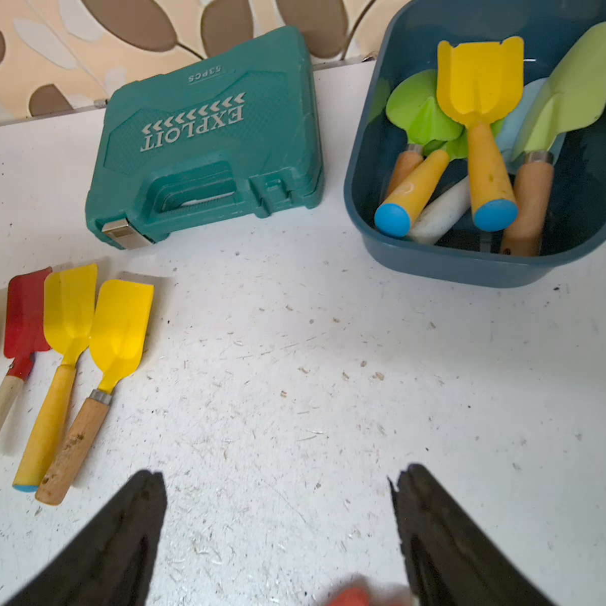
Judging by the camera image, is 'the gripper is not to the right of the yellow shovel' true or false?
true
The yellow shovel would end up on which side, left or right, if the picture were turned through 360°?
right
